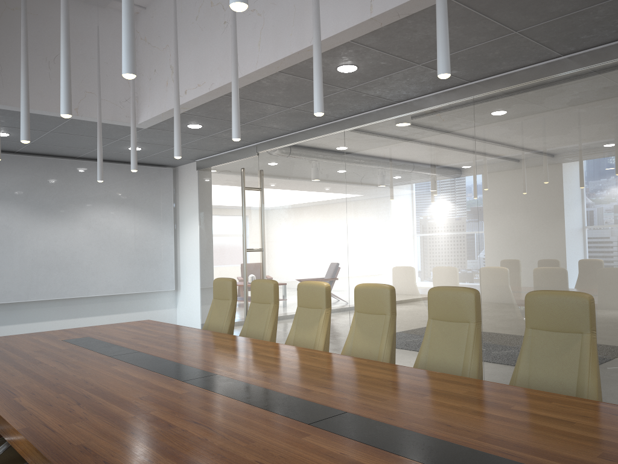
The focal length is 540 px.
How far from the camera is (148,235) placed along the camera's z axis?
10.5 metres

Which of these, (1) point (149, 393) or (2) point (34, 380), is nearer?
(1) point (149, 393)

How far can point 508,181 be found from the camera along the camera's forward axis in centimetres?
559

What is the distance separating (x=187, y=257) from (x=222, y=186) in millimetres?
1901

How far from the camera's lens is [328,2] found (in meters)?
4.50

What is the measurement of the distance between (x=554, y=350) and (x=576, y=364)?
16 centimetres

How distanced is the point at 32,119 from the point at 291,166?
11.8ft

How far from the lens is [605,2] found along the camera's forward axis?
4.00 metres

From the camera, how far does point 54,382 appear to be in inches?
138

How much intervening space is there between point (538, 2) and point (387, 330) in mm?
2775

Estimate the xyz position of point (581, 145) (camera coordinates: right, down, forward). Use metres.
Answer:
(2.57, -0.81, 5.05)

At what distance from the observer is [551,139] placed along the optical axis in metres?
5.26

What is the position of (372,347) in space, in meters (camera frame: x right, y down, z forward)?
(0.54, 0.98, 4.53)

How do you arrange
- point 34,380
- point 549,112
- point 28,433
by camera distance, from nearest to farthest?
point 28,433 < point 34,380 < point 549,112

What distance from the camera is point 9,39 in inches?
248

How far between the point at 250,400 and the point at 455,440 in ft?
3.81

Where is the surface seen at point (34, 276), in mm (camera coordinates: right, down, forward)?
(-4670, 755, 9111)

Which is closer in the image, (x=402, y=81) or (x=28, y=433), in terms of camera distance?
(x=28, y=433)

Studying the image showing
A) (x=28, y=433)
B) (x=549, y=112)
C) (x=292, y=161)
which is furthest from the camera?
(x=292, y=161)

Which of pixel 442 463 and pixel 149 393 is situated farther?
pixel 149 393

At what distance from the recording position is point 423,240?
640cm

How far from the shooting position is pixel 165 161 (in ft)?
33.9

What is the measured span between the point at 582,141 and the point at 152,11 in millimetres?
5383
